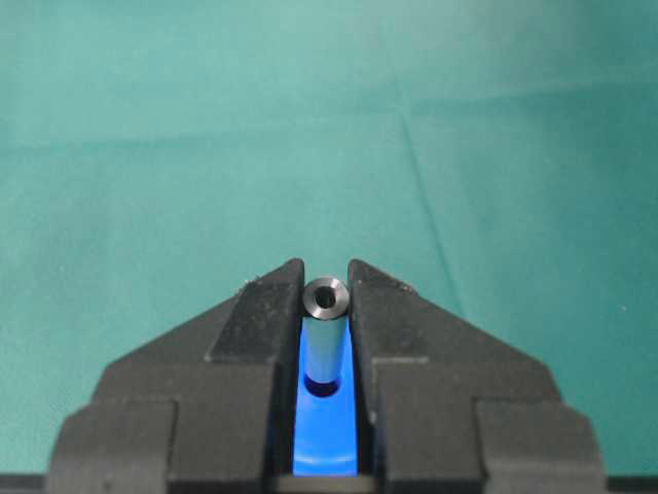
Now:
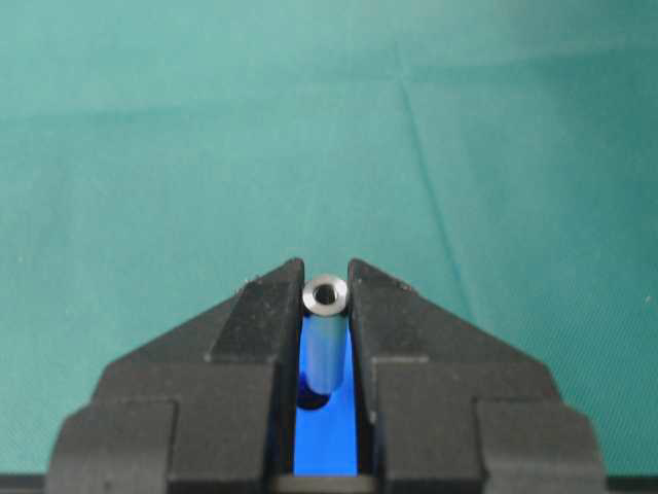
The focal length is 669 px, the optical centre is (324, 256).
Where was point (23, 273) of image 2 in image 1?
[63, 281]
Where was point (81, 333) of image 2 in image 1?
[115, 334]
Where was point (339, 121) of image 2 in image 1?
[346, 149]
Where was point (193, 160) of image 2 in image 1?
[215, 182]
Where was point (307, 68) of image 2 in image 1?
[318, 101]
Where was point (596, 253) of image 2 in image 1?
[577, 267]
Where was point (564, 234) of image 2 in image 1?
[549, 250]
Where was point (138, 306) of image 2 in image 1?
[166, 310]
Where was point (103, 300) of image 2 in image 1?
[134, 305]
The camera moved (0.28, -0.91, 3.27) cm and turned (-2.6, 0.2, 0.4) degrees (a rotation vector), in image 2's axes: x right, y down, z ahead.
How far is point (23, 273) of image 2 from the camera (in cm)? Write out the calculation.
Match in image 1: (63, 281)
Lens distortion: small
Corrected for the turn = (63, 281) rotated by (2.6, -0.2, -0.4) degrees = (61, 252)
Shift in x = 61 - 23 = 38 px
Pixels from centre = 61 - 324 = -263 px
Depth = (focal length * move right - pixels from centre * move ahead) / shift = (669 * 0.28 - (-263) * 3.27) / 38 = (187.32 - (-860.01)) / 38 = 1047.33 / 38 = 27.6 cm
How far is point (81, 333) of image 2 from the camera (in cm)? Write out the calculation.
Match in image 1: (115, 334)
Lens distortion: small
Corrected for the turn = (115, 334) rotated by (2.6, -0.2, -0.4) degrees = (114, 305)
Shift in x = 114 - 81 = 33 px
Pixels from centre = 114 - 324 = -210 px
Depth = (focal length * move right - pixels from centre * move ahead) / shift = (669 * 0.28 - (-210) * 3.27) / 33 = (187.32 - (-686.7)) / 33 = 874.02 / 33 = 26.5 cm
